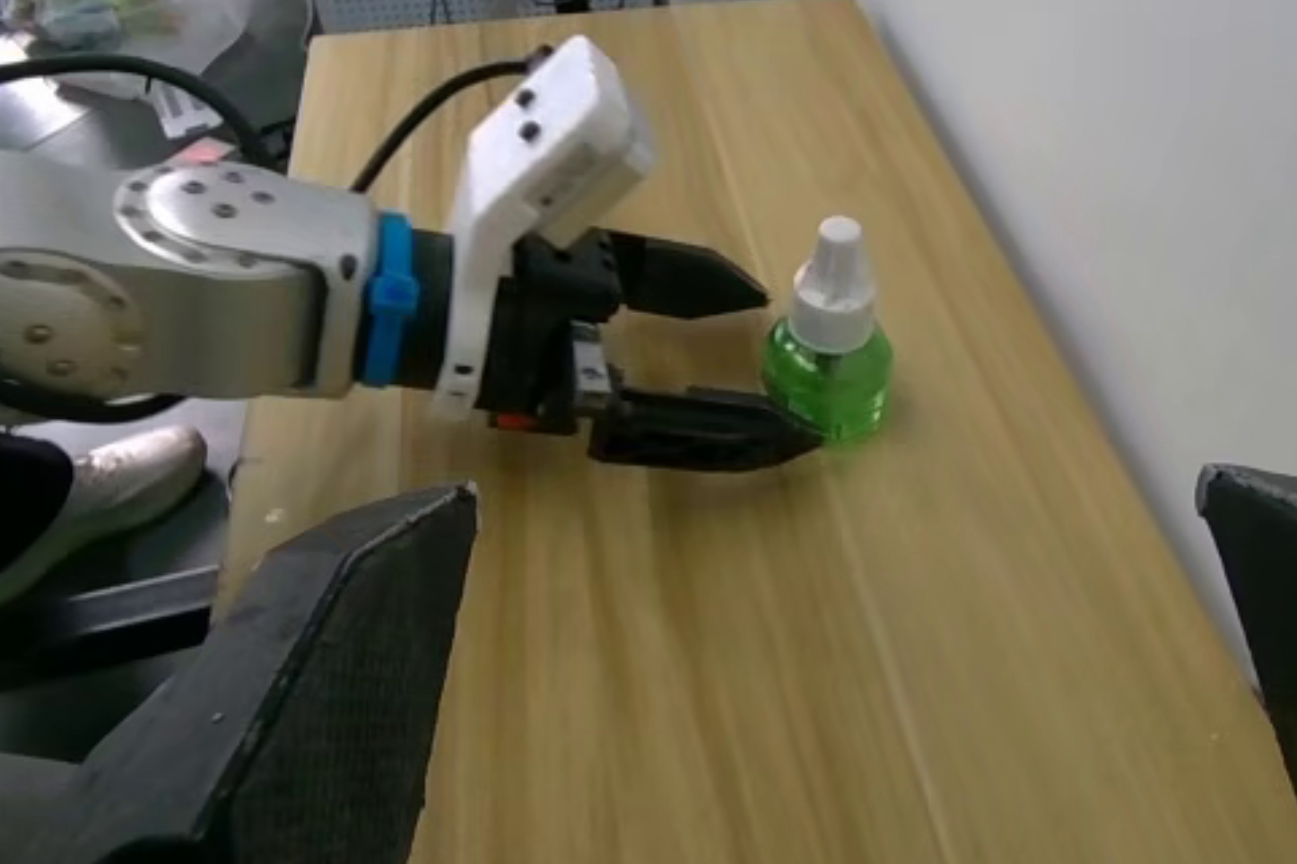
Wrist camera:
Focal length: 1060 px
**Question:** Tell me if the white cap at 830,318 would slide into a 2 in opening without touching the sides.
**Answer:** Yep

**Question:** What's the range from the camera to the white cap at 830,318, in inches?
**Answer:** ~13.9 in

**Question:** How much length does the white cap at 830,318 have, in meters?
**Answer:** ~0.045 m

